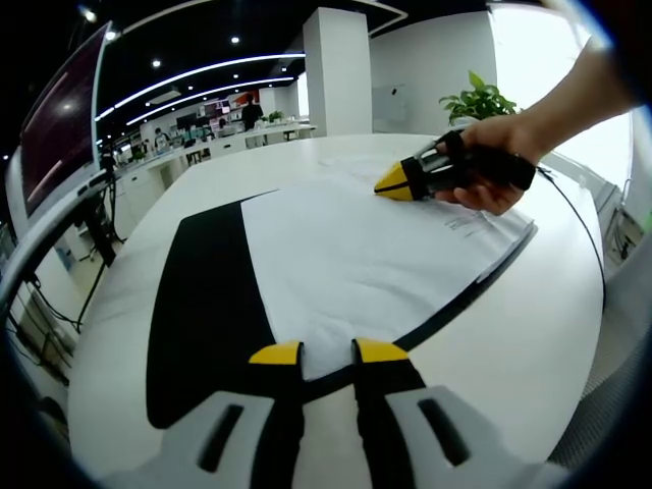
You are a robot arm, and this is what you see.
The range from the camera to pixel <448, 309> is 137 mm.
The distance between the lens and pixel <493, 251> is 168 mm.
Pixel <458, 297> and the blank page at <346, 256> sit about 104 mm from each other.
